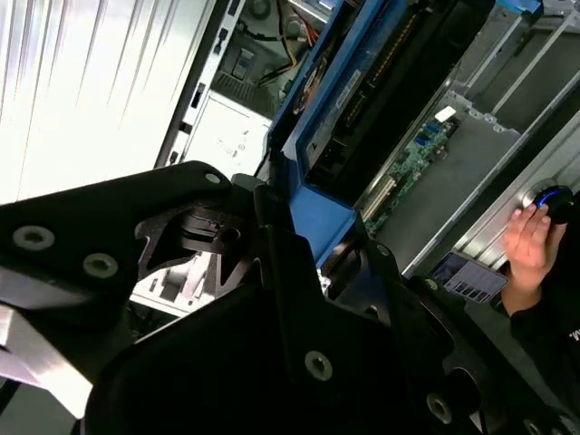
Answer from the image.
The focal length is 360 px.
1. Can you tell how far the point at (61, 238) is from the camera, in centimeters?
I'd say 6.7 centimeters.
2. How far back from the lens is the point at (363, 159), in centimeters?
Depth: 12.2 centimeters.
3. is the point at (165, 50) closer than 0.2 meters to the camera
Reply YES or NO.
NO
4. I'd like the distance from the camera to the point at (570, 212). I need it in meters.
It's roughly 0.569 meters from the lens.
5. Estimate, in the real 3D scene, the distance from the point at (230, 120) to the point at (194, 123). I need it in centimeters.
About 3.7 centimeters, straight-line.
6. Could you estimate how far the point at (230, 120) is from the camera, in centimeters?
37.1 centimeters.
